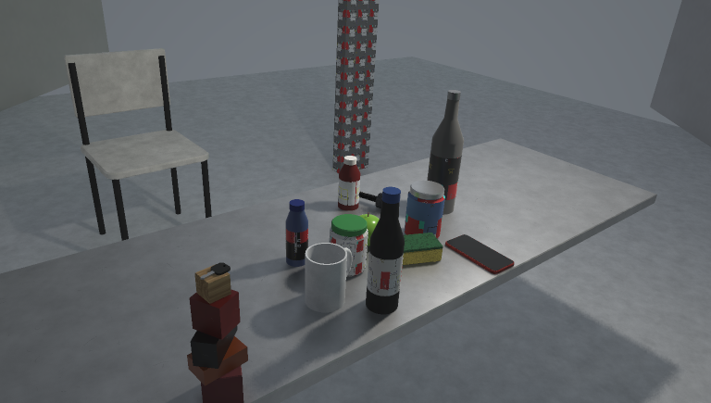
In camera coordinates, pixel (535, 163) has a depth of 1662 mm.
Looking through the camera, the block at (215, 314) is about 670 mm away.
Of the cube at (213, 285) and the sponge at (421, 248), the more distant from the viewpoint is the sponge.
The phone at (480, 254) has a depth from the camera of 1129 mm.
